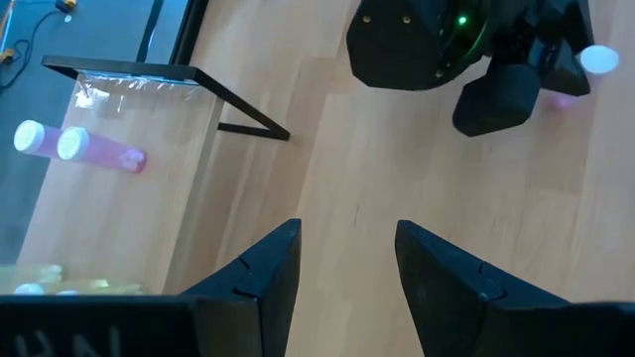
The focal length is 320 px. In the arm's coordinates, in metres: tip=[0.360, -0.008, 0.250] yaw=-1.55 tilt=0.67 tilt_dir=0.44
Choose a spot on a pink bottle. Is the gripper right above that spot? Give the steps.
Pink bottle: at (82, 147)
Going straight down, the gripper lands at: (404, 256)
Gap right in the picture ≈ -0.217 m
Gap up in the picture ≈ 0.079 m
Picture right, in the arm's axes = (cos(yaw), sin(yaw)) = (cos(-1.55), sin(-1.55)) = (0.021, -1.000)
Picture up, in the arm's axes = (-sin(yaw), cos(yaw)) = (1.000, 0.021)
Move = gap right × picture right + gap up × picture up = -0.217 × (0.021, -1.000) + 0.079 × (1.000, 0.021) = (0.074, 0.219) m
New position = tip + move = (0.360, -0.008) + (0.074, 0.219) = (0.434, 0.211) m
Length of the move = √(0.074² + 0.219²) = 0.231 m
Lined up (within 0.02 m)? 0.231 ≥ 0.02, so no
